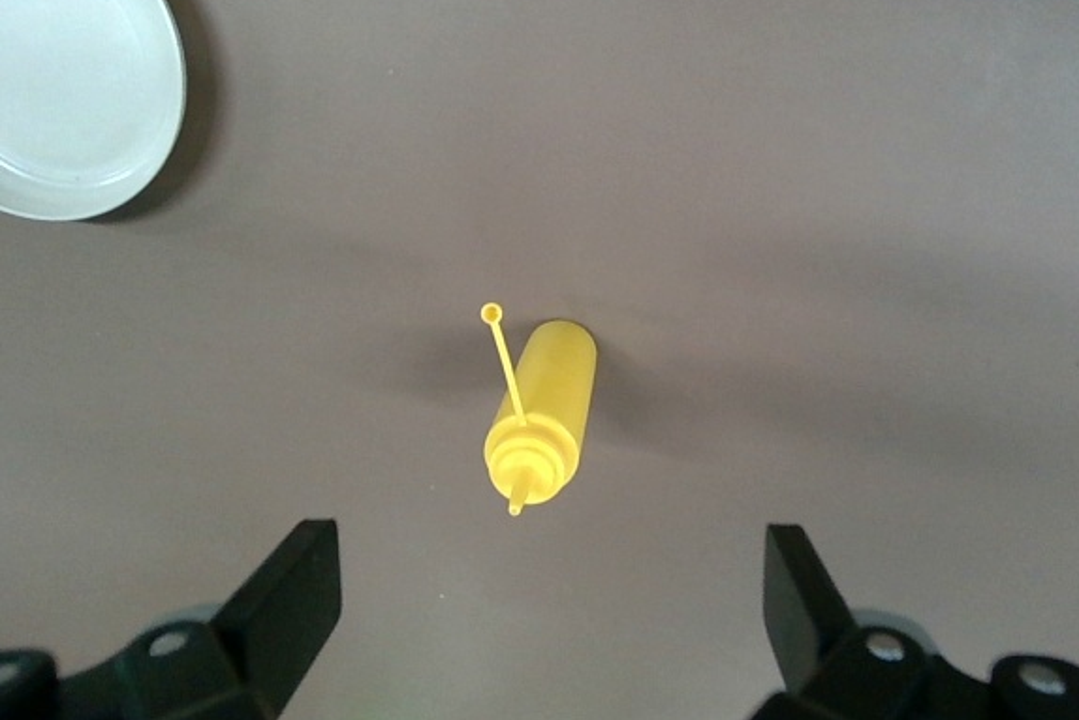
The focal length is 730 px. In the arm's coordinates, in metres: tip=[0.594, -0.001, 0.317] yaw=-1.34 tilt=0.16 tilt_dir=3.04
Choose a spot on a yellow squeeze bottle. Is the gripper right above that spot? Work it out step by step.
Yellow squeeze bottle: pixel (532, 446)
Going straight down, the gripper lands at: (609, 240)
Error right in the image ≈ -0.032 m
Error up in the image ≈ -0.070 m
Image right, in the arm's axes = (cos(yaw), sin(yaw)) = (cos(-1.34), sin(-1.34)) = (0.229, -0.973)
Image up, in the arm's axes = (-sin(yaw), cos(yaw)) = (0.973, 0.229)
Move = error right · image right + error up · image up = -0.032 · (0.229, -0.973) + (-0.070) · (0.973, 0.229) = (-0.075, 0.015) m
Target = tip + move = (0.594, -0.001) + (-0.075, 0.015) = (0.519, 0.014) m
Length of the move = √((-0.075)² + 0.015²) = 0.076 m
Lined up (within 0.02 m)? 0.076 ≥ 0.02, so no
